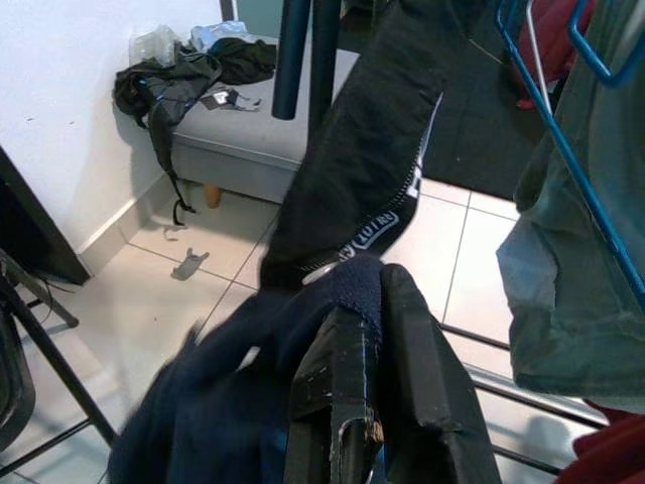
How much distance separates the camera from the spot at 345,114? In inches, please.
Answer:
Depth: 7.9 inches.
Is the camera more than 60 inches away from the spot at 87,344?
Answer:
No.
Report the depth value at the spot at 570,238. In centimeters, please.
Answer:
Around 31.5 centimeters.
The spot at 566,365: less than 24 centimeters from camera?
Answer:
No.
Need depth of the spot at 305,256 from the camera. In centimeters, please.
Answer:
It's about 18.9 centimeters away.
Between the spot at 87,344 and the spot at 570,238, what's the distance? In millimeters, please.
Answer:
958 millimeters
